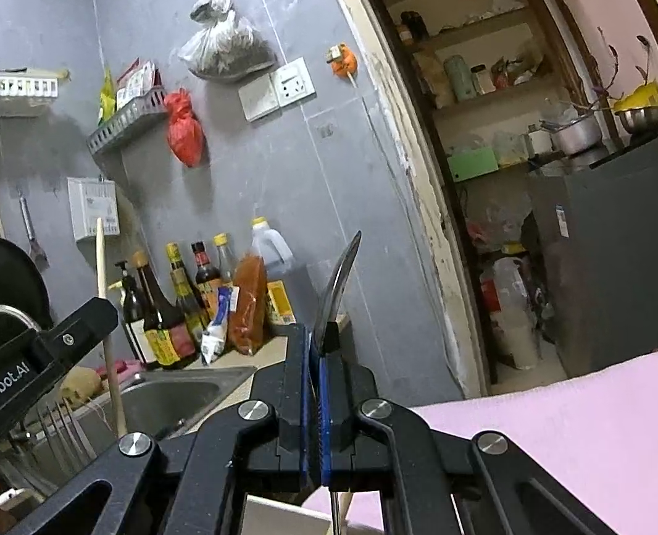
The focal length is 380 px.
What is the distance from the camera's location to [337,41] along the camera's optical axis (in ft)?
2.203

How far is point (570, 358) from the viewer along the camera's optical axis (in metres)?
1.244

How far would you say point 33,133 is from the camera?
2.265 feet

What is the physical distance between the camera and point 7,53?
59.8cm

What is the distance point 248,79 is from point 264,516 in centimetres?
81.0

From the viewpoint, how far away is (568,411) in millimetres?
276

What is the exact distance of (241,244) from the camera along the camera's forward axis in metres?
0.874

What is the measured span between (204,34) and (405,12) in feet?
5.034

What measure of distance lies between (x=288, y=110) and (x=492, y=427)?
2.265ft

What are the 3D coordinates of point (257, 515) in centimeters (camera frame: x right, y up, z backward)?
(-3.2, -12.1, -15.3)

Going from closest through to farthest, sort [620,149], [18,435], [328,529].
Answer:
[328,529]
[18,435]
[620,149]

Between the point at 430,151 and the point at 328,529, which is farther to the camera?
the point at 430,151

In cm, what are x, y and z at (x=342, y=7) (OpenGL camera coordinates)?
(3.5, 53.0, -64.7)

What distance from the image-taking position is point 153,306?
75.1cm

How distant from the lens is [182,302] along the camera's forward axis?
0.835 metres

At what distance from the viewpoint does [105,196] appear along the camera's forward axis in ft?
2.675

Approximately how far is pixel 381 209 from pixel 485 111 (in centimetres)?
143.6

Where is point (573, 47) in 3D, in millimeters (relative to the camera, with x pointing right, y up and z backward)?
(1207, 1016, -1312)

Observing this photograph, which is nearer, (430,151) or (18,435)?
(18,435)

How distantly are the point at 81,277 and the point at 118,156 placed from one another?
386mm

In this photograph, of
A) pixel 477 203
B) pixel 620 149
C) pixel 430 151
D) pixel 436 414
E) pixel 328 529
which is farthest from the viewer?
pixel 477 203

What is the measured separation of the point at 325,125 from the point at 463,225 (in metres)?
0.958

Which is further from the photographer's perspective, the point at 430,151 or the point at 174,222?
the point at 174,222
